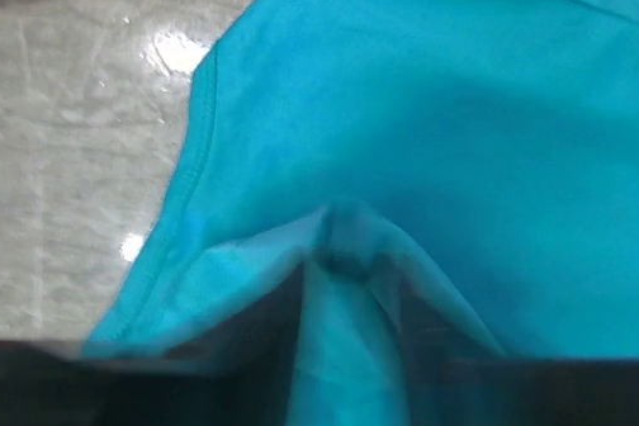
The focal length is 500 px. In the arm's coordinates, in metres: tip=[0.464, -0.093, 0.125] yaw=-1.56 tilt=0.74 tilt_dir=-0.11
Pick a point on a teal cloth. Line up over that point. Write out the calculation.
Teal cloth: at (483, 104)
Spot straight below the gripper: (339, 207)
Gap right in the image ≈ 0.073 m
Gap up in the image ≈ 0.052 m
Image right, in the arm's axes = (cos(yaw), sin(yaw)) = (cos(-1.56), sin(-1.56)) = (0.011, -1.000)
Image up, in the arm's axes = (-sin(yaw), cos(yaw)) = (1.000, 0.011)
Move = gap right × image right + gap up × image up = 0.073 × (0.011, -1.000) + 0.052 × (1.000, 0.011) = (0.053, -0.072) m
Target = tip + move = (0.464, -0.093) + (0.053, -0.072) = (0.517, -0.165) m
Length of the move = √(0.053² + (-0.072)²) = 0.089 m
Lined up to begin with (within 0.02 m)? 0.089 ≥ 0.02, so no
